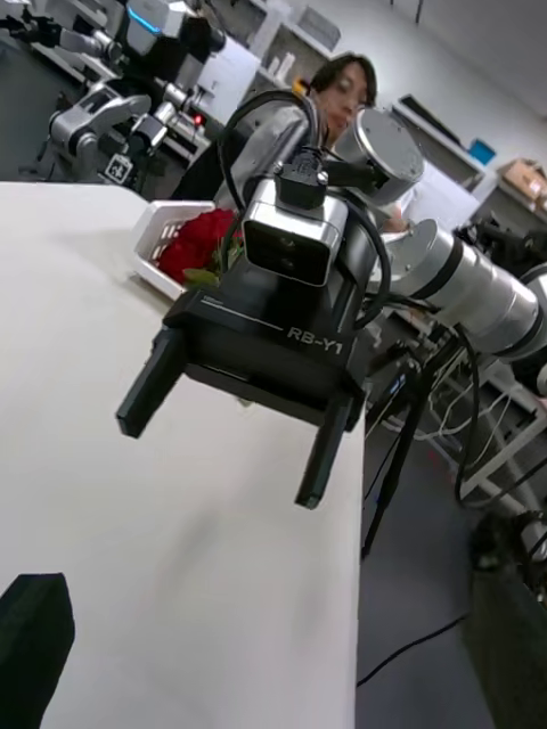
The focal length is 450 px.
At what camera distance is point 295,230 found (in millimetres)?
186

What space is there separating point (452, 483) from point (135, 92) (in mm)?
2808

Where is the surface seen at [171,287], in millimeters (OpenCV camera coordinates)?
(-152, -118, 685)

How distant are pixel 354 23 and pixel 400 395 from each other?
5454mm

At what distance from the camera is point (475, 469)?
2951mm

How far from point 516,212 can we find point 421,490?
13.123ft

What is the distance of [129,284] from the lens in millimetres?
692

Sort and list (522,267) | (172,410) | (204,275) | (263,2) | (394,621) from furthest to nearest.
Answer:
(263,2) > (394,621) > (522,267) > (204,275) > (172,410)

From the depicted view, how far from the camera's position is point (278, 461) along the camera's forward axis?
552mm

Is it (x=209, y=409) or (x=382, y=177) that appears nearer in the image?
(x=382, y=177)

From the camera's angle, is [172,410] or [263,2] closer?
[172,410]

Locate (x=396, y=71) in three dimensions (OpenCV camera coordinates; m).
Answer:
(1.422, -3.348, 5.033)

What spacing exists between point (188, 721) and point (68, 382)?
1.015 ft

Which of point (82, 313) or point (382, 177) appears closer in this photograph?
point (382, 177)

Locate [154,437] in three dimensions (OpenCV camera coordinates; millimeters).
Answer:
(-120, 75, 459)

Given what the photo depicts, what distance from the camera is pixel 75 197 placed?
2.743 ft

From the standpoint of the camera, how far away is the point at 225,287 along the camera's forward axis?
0.819ft

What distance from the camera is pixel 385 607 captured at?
1.675m

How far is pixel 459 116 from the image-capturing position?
504.2cm

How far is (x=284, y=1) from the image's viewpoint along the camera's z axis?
4924 millimetres

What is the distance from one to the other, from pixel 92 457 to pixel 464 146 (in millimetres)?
5913

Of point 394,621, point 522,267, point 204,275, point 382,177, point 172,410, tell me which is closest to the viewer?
point 382,177

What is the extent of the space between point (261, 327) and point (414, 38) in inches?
239.51
